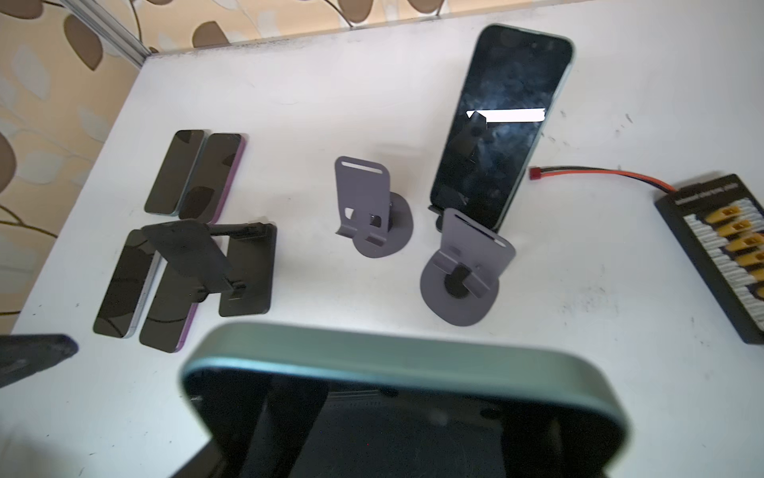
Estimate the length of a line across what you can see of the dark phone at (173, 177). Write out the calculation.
True span ≈ 15.0 cm
Edge pixels: (159, 214), (192, 130)
Span in the image = √((192 − 159)² + (214 − 130)²) = 90 px
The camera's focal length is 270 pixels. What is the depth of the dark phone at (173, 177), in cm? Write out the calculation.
Depth = focal length × true span / span in the image = 270 × 15.0 / 90 = 45.0 cm
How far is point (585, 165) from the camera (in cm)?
31.9
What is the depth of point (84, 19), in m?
0.51
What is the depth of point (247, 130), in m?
0.46
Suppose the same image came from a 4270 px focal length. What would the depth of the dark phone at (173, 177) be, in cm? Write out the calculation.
Depth = focal length × true span / span in the image = 4270 × 15.0 / 90 = 711.7 cm
